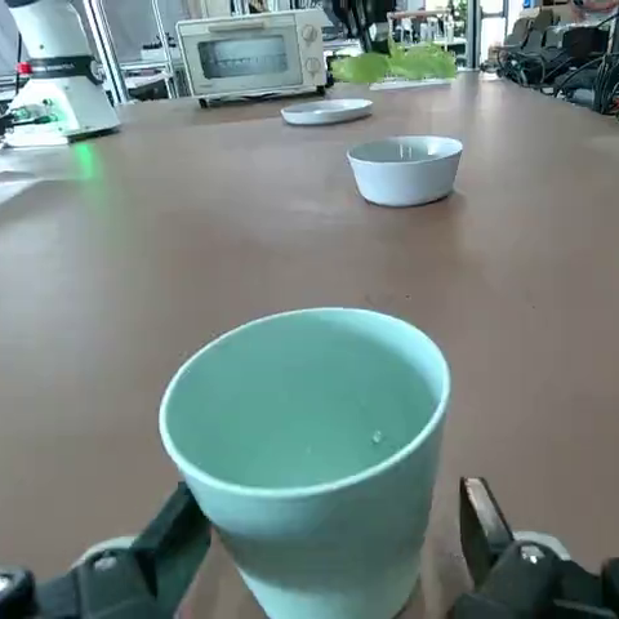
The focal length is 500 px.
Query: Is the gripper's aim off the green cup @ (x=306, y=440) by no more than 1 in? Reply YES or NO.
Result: YES
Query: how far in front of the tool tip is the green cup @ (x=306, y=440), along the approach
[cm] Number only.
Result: 1.2
